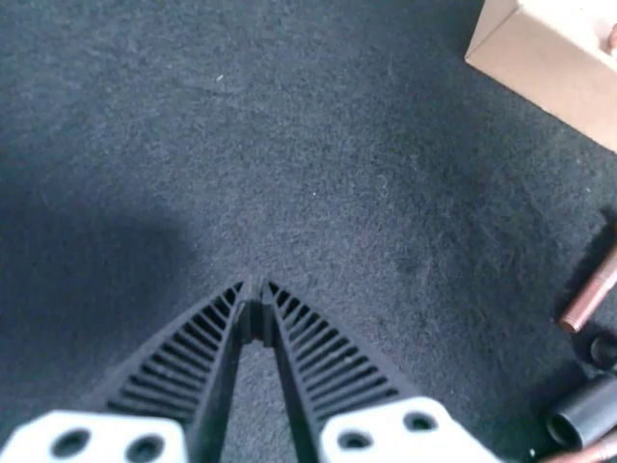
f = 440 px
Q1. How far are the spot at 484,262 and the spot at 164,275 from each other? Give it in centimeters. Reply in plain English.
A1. The Euclidean distance from the spot at 484,262 to the spot at 164,275 measures 13.0cm.

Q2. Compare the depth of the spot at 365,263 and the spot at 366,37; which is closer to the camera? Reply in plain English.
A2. Between the spot at 365,263 and the spot at 366,37, the one closer to the camera is the spot at 365,263.

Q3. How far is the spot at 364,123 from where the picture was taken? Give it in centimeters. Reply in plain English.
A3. The distance from the camera to the spot at 364,123 comes out to 18.9cm.

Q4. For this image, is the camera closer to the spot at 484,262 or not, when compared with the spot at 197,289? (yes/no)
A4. no

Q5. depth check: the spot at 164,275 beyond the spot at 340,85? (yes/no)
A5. no

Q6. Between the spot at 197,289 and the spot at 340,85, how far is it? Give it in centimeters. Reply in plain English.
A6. From the spot at 340,85 to the spot at 197,289 it is 10.6cm.

